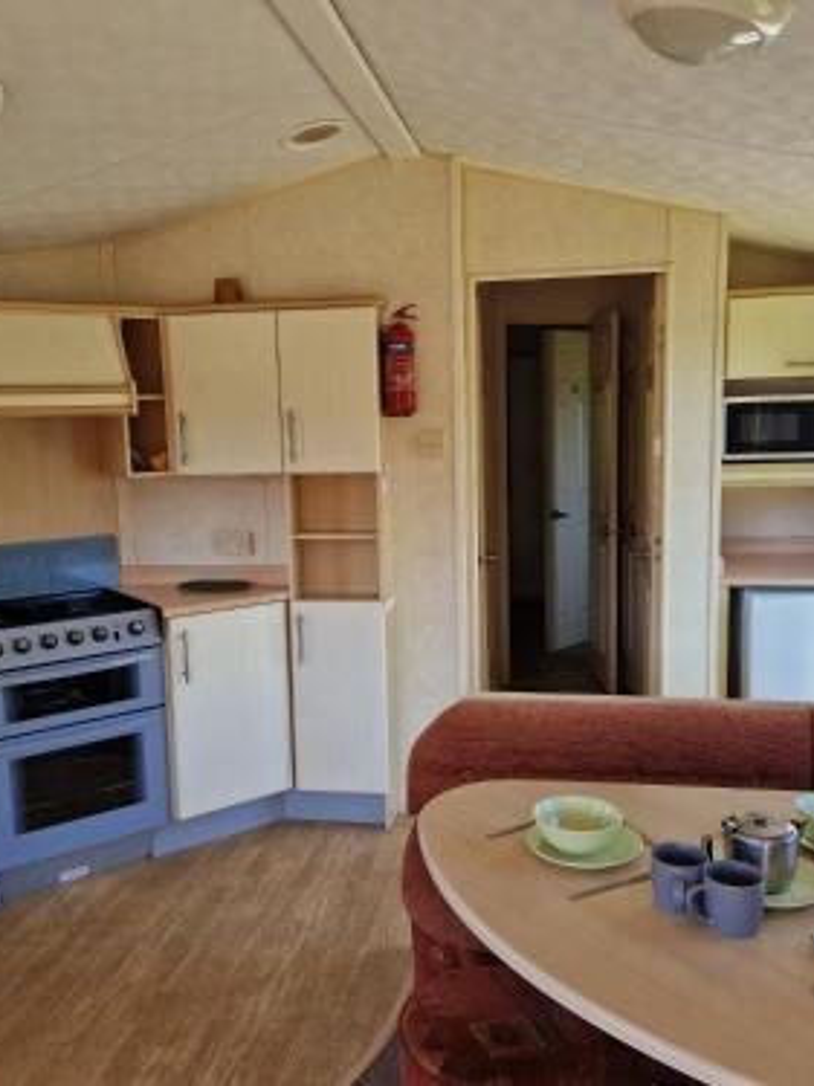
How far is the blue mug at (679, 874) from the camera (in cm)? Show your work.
Edges: (679, 841), (679, 916)
Physical size: about 11.8 cm
Size in pixels = 916 - 841 = 75 px
Focal length: about 880 px
Distance = focal length * physical size / size in pixels = 880 * 11.8 / 75 = 138.5 cm
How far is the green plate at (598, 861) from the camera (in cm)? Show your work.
Edges: (527, 849), (645, 847)
Physical size: about 20.7 cm
Size in pixels = sqrt((645 - 527)^2 + (849 - 847)^2) = 118 px
Distance = focal length * physical size / size in pixels = 880 * 20.7 / 118 = 154.4 cm
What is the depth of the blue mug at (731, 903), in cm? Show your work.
Edges: (726, 860), (726, 937)
Physical size: about 11.5 cm
Size in pixels = 937 - 860 = 77 px
Distance = focal length * physical size / size in pixels = 880 * 11.5 / 77 = 131.4 cm
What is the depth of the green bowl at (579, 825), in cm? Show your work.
Edges: (533, 825), (625, 825)
Physical size: about 17.0 cm
Size in pixels = 625 - 533 = 92 px
Distance = focal length * physical size / size in pixels = 880 * 17.0 / 92 = 162.6 cm
